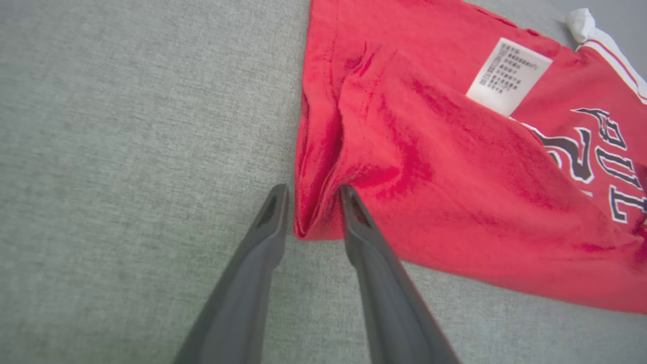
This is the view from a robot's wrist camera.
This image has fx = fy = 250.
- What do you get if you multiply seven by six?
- Forty-two
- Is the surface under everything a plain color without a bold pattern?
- Yes, it's plain grayish.
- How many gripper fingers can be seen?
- Two
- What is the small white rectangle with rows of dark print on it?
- It is a label or tag on the red fabric.
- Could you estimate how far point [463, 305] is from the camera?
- 0.131 metres
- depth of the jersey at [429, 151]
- 0.133 metres
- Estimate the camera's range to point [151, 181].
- 0.106 metres
